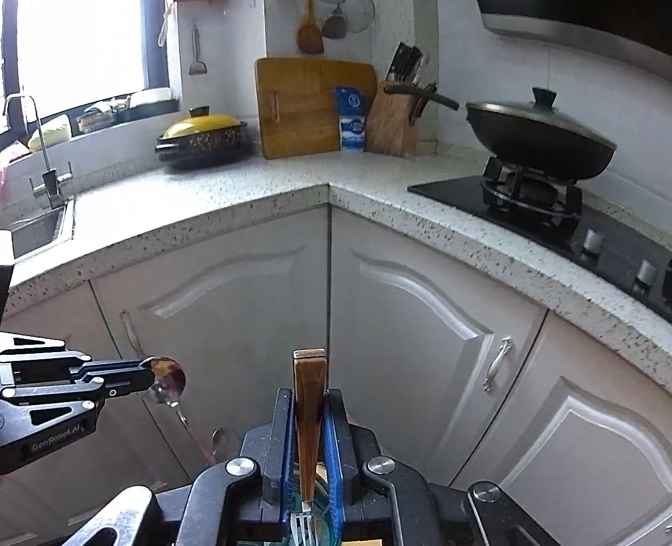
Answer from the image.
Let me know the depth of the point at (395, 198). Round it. 21 in
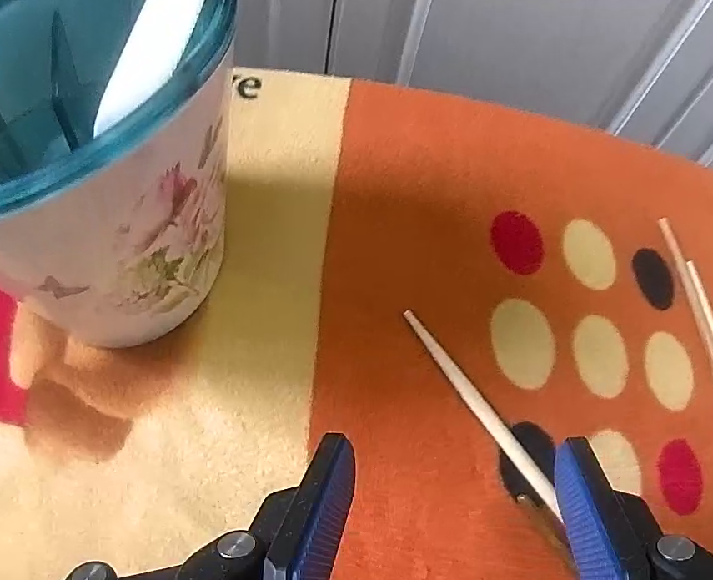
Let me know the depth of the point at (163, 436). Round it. 7 in
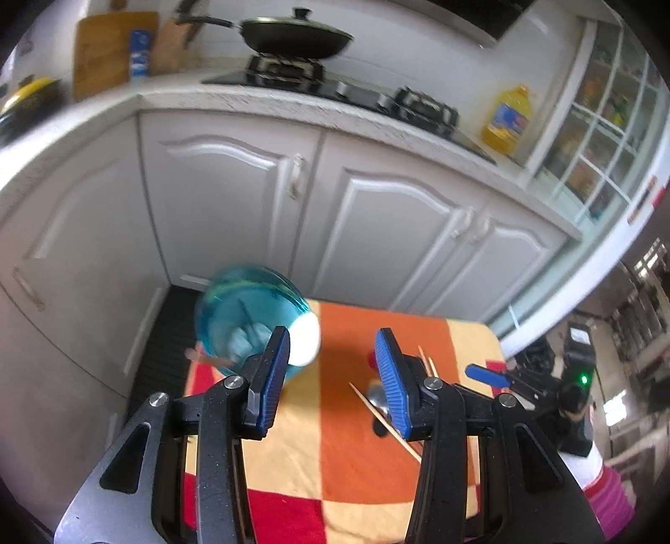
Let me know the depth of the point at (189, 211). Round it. 24 in
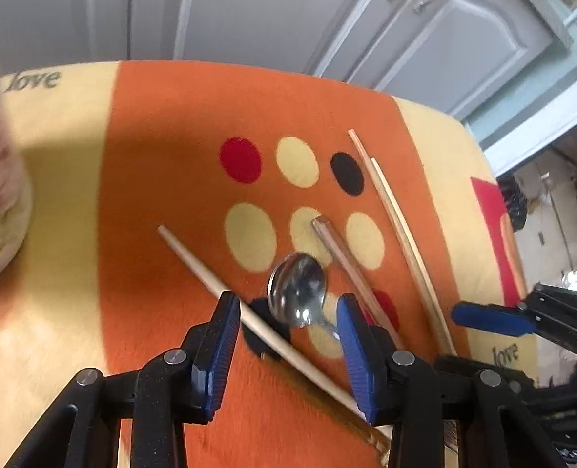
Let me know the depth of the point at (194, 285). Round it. 6 in
